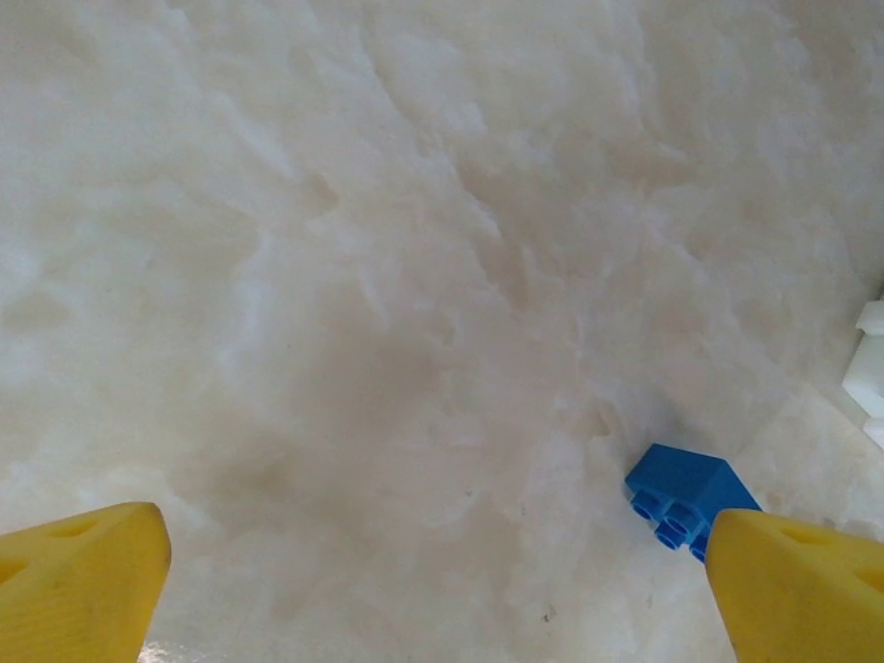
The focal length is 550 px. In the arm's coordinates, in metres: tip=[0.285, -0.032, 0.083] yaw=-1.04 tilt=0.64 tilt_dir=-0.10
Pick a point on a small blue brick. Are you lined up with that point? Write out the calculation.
Small blue brick: pixel (687, 493)
Going straight down, the gripper lands at: (338, 462)
Gap right in the picture: about 0.105 m
Gap up in the picture: about -0.012 m
Picture right, in the arm's axes = (cos(yaw), sin(yaw)) = (cos(-1.04), sin(-1.04)) = (0.506, -0.862)
Picture up, in the arm's axes = (-sin(yaw), cos(yaw)) = (0.862, 0.506)
Move = gap right * picture right + gap up * picture up = 0.105 * (0.506, -0.862) + (-0.012) * (0.862, 0.506) = (0.043, -0.097) m
New position = tip + move = (0.285, -0.032) + (0.043, -0.097) = (0.328, -0.129) m
Length of the move = sqrt(0.043^2 + (-0.097)^2) = 0.106 m
Lined up (within 0.02 m)? 0.106 >= 0.02, so no
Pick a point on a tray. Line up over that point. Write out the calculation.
Tray: pixel (870, 373)
Going straight down, the gripper lands at: (338, 462)
Gap right in the picture: about 0.225 m
Gap up in the picture: about 0.026 m
Picture right, in the arm's axes = (cos(yaw), sin(yaw)) = (cos(-1.04), sin(-1.04)) = (0.506, -0.862)
Picture up, in the arm's axes = (-sin(yaw), cos(yaw)) = (0.862, 0.506)
Move = gap right * picture right + gap up * picture up = 0.225 * (0.506, -0.862) + 0.026 * (0.862, 0.506) = (0.136, -0.181) m
New position = tip + move = (0.285, -0.032) + (0.136, -0.181) = (0.421, -0.213) m
Length of the move = sqrt(0.136^2 + (-0.181)^2) = 0.226 m
Lined up before the move (within 0.02 m)? 0.226 >= 0.02, so no
